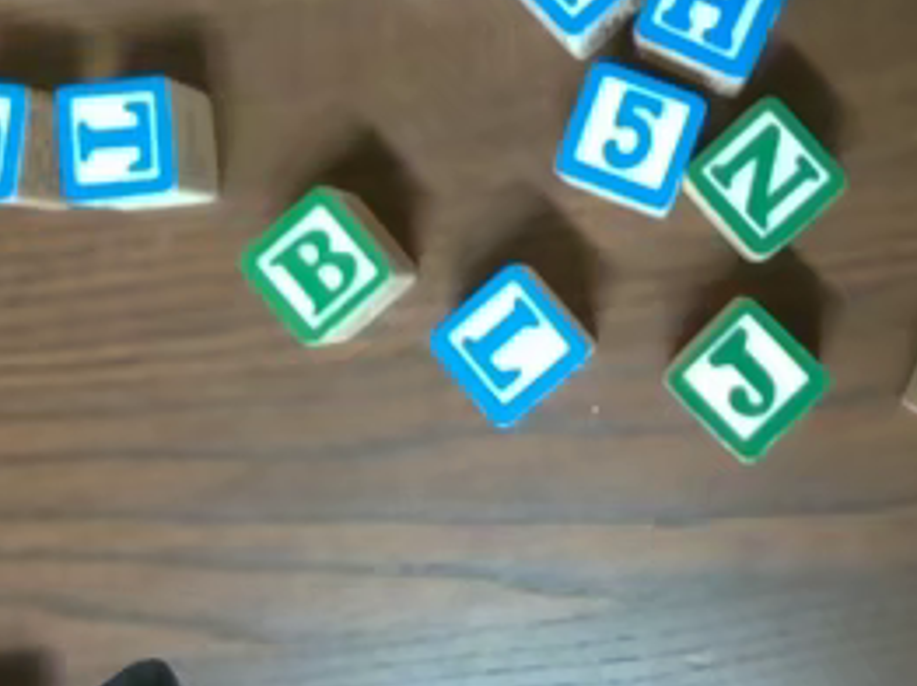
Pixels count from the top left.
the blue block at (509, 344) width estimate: 3 cm
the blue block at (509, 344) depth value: 28 cm
